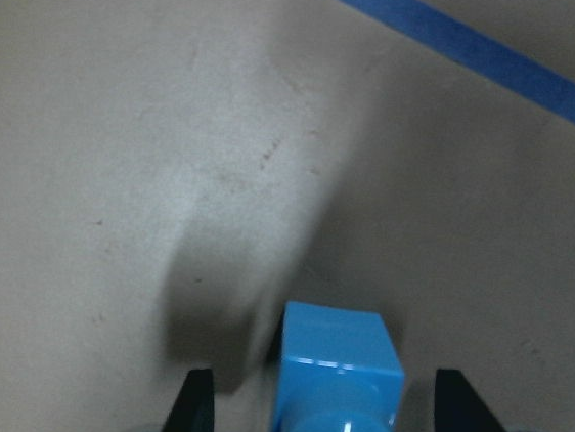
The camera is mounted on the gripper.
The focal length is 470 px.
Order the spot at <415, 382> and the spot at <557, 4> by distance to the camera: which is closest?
the spot at <557, 4>
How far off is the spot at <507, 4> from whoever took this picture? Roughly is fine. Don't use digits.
one hundred thirty-four millimetres
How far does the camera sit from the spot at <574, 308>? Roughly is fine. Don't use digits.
one hundred fifty-three millimetres
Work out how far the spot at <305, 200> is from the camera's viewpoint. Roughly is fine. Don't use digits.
one hundred forty-eight millimetres
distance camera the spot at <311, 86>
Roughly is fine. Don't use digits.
one hundred forty millimetres
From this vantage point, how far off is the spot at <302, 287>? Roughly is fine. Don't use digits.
one hundred fifty-four millimetres
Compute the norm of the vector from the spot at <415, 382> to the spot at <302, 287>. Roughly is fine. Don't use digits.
fifty-one millimetres
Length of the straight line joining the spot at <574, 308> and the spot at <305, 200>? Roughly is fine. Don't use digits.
ninety-five millimetres
